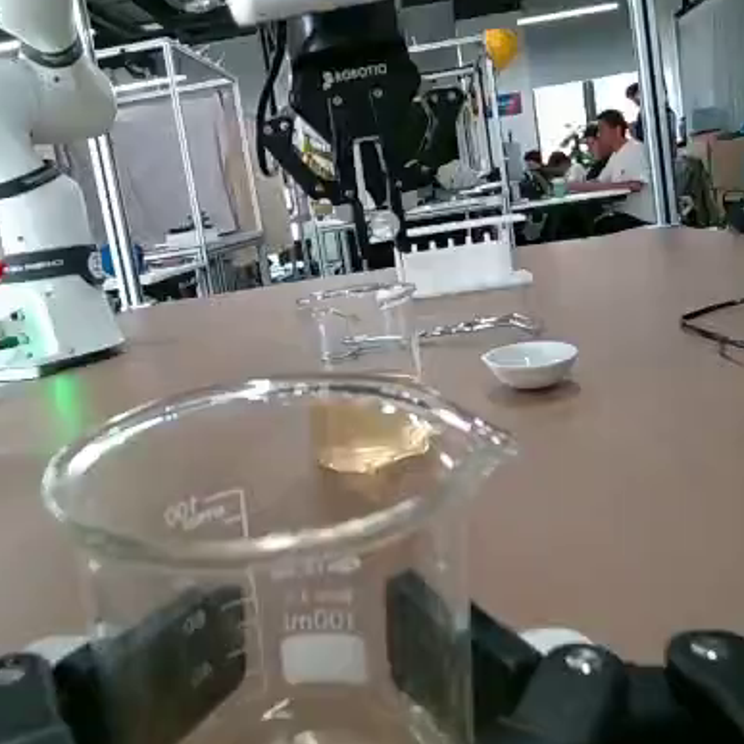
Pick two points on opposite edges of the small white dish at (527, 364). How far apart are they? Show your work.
Physical size: about 6.1 cm
Opposite edges: (485, 365), (571, 365)
Apparent size = 571 - 485 = 86 px
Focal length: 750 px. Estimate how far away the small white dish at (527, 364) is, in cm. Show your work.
Distance from the camera = focal length * physical size / apparent size = 750 * 6.1 / 86 = 53.2 cm
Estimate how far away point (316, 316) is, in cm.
46.1
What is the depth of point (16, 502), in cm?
47.5
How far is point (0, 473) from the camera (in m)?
0.542
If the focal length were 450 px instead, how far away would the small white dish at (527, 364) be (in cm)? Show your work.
Distance from the camera = focal length * physical size / apparent size = 450 * 6.1 / 86 = 31.9 cm
